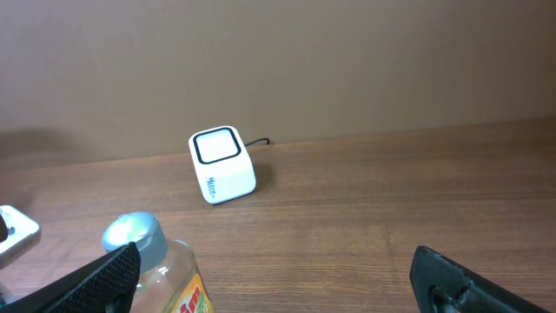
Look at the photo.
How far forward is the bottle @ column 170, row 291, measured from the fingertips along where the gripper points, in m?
Estimated 0.048 m.
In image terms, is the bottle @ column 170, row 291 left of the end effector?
yes
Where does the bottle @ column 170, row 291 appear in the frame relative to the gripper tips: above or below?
The bottle @ column 170, row 291 appears below the gripper tips in the frame.
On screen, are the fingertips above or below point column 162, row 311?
In the image, the fingertips are above point column 162, row 311.
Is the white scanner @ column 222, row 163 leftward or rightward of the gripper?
For the white scanner @ column 222, row 163, it's left.
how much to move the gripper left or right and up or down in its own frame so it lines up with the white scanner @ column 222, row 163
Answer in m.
It's 0.086 m left and 0.128 m down.
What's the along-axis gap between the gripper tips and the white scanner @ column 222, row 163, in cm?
Roughly 33.3 cm.
